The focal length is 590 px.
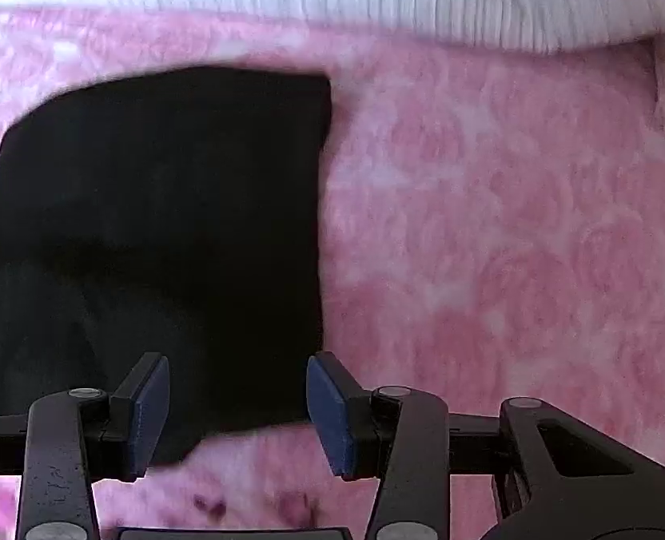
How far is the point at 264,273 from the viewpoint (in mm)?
581

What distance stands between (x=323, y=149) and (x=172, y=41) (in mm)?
326

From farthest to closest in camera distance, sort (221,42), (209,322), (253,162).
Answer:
(221,42)
(253,162)
(209,322)

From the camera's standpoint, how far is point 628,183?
66.5 centimetres

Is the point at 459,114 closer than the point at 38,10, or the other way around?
the point at 459,114

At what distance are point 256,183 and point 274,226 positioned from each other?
2.35 inches

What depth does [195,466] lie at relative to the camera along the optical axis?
1.592 feet

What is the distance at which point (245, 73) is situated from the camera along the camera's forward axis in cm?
70.3

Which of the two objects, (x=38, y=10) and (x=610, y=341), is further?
(x=38, y=10)

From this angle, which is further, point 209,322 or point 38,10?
point 38,10

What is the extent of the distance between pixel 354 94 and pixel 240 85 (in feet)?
0.486

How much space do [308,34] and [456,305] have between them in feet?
1.513

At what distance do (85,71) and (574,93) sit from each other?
0.691m

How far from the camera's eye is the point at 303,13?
795 mm

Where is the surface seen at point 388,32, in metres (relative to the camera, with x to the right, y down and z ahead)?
(0.086, -0.330, 0.794)

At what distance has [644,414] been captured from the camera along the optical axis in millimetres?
516

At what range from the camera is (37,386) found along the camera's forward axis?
491 millimetres

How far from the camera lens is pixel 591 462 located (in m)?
0.082

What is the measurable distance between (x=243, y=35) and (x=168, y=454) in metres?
0.604

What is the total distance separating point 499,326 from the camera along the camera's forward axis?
571 mm

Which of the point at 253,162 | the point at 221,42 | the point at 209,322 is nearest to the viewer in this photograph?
the point at 209,322

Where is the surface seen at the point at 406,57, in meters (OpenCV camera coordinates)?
(0.107, -0.285, 0.776)

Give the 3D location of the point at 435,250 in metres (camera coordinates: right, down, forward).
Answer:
(0.107, -0.019, 0.619)
